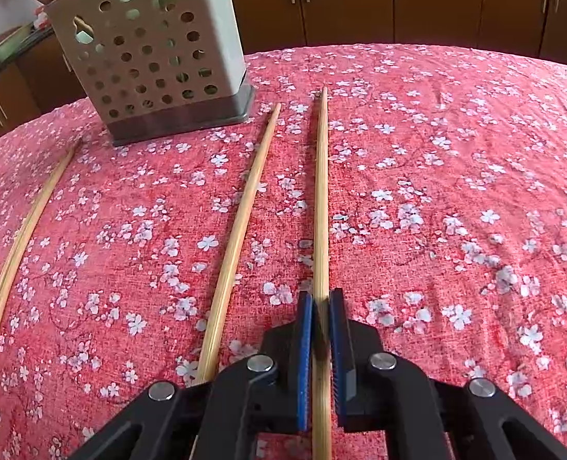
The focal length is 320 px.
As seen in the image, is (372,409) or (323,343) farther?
(323,343)

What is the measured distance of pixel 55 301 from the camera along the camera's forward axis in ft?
0.53

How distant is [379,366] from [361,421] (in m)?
0.01

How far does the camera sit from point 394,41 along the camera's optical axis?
1.16 meters

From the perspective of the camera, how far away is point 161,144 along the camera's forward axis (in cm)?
23.9

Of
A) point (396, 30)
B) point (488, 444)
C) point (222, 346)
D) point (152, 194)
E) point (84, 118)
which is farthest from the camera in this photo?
point (396, 30)

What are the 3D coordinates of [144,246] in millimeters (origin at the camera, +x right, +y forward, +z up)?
(-81, 173, -10)

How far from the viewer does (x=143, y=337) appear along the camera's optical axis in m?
0.14

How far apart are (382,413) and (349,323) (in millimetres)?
37

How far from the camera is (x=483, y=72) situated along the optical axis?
0.799 ft

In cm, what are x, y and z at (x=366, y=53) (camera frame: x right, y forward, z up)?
(8.1, 28.5, 18.2)

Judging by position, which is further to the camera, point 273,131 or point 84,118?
point 84,118

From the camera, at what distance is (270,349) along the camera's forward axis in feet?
0.28

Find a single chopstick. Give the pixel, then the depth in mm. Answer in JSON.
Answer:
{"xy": [320, 195], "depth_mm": 167}

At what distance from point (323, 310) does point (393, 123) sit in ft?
0.48

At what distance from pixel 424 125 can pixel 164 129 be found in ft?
0.66

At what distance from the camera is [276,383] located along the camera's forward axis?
7.1 cm

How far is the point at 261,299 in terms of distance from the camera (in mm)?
141
